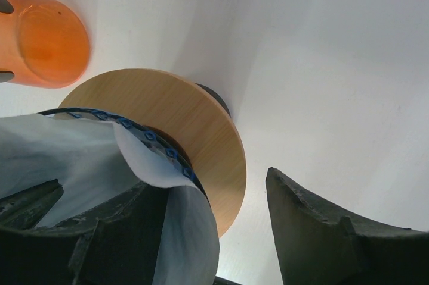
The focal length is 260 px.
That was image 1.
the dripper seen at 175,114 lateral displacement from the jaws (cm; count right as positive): -2
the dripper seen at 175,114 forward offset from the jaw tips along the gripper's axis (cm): 2
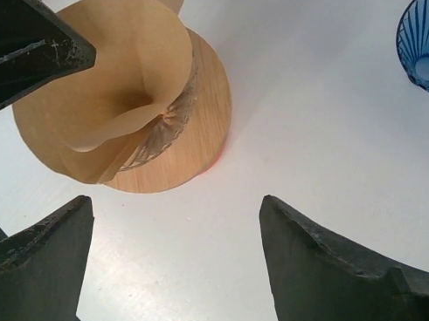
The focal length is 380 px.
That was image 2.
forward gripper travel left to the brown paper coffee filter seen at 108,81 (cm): 10
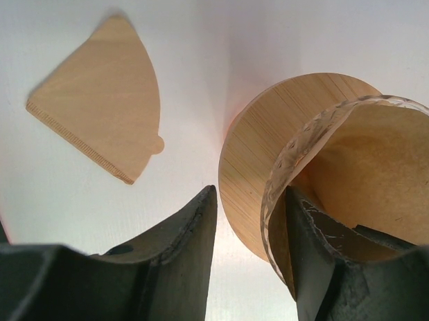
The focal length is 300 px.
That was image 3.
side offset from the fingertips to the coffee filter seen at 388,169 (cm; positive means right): +7
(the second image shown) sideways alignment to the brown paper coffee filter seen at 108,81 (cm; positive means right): -4
